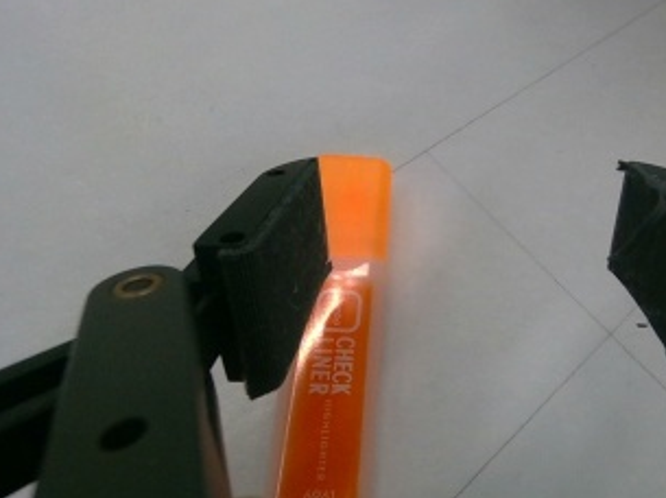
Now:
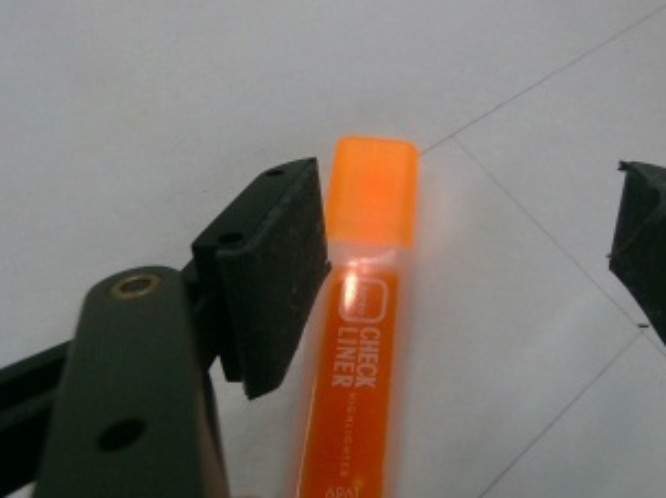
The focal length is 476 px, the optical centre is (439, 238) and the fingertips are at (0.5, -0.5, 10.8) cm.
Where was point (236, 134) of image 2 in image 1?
[218, 154]
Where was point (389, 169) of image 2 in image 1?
[365, 185]
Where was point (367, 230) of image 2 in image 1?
[343, 244]
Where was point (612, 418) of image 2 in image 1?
[582, 419]
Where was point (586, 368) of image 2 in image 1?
[557, 371]
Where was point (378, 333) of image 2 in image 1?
[353, 342]
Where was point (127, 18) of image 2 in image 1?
[113, 44]
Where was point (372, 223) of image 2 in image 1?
[348, 238]
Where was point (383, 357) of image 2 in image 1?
[358, 365]
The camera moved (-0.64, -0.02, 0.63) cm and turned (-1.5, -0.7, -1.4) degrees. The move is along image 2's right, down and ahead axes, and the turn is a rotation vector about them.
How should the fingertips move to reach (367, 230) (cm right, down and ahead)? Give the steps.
Same point in image 1: (343, 244)
Lens distortion: small
With the camera's turn undone = (343, 244) rotated by (1.5, 0.7, 1.4) degrees = (349, 229)
Disparity in x = 349 - 367 = -18 px
Pixels from centre = 349 - 439 = -90 px
Depth = (focal length * move right - pixels from centre * move ahead) / disparity = (476 * (-0.64) - (-90) * 0.63) / (-18) = (-304.64 - (-56.7)) / (-18) = -247.94 / (-18) = 13.8 cm
Right of the camera = (x - centre x) * depth / focal length = (367 - 439) * 13.8 / 476 = -2.1 cm
Down from the camera = (y - centre y) * depth / focal length = (230 - 238) * 13.8 / 476 = -0.2 cm
From the fingertips = (right, down, depth) - fingertips = (-2.1, -0.2, 13.8) - (0.5, -0.5, 10.8) = (-2.6, 0.3, 3.0) cm
If I closed now, would that point be between the fingertips? no
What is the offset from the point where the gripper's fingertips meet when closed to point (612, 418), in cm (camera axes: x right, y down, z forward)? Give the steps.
Same point in image 1: (582, 419)
Lens distortion: small
With the camera's turn undone = (582, 419) rotated by (1.5, 0.7, 1.4) degrees = (583, 409)
Disparity in x = 583 - 612 = -29 px
Pixels from centre = 583 - 439 = 144 px
Depth = (focal length * move right - pixels from centre * move ahead) / disparity = (476 * (-0.64) - 144 * 0.63) / (-29) = (-304.64 - 90.72) / (-29) = -395.36 / (-29) = 13.6 cm
Right of the camera = (x - centre x) * depth / focal length = (612 - 439) * 13.6 / 476 = 4.9 cm
Down from the camera = (y - centre y) * depth / focal length = (418 - 238) * 13.6 / 476 = 5.1 cm
From the fingertips = (right, down, depth) - fingertips = (4.9, 5.1, 13.6) - (0.5, -0.5, 10.8) = (4.4, 5.6, 2.8) cm
If I closed now, would that point be between the fingertips? no
